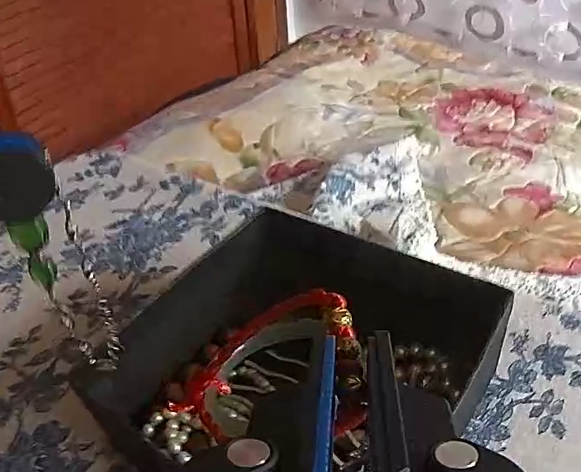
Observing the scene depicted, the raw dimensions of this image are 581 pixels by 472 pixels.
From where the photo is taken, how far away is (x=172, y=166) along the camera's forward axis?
86.0 centimetres

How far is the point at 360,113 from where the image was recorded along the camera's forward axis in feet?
3.605

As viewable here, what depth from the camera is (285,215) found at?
252 millimetres

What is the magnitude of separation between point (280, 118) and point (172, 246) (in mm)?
747

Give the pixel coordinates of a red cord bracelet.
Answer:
(267, 318)

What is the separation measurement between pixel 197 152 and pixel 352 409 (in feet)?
2.675

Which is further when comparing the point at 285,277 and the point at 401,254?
the point at 285,277

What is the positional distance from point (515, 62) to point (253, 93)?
127.1 cm

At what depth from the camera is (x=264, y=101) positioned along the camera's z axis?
1070mm

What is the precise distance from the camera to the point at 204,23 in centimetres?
122.3

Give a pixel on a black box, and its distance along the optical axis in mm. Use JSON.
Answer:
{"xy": [446, 296], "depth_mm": 216}

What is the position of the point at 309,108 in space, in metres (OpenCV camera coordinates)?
(0.037, -0.263, 1.089)

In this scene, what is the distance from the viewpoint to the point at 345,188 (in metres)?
0.786

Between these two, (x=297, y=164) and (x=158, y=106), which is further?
(x=158, y=106)

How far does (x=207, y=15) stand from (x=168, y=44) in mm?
146

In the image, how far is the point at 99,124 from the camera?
1062 mm

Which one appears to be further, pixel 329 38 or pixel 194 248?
pixel 329 38

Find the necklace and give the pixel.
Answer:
(38, 252)

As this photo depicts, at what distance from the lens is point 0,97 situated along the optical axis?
84.5 centimetres

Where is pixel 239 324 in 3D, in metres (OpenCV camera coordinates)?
(-0.026, 0.044, 0.265)
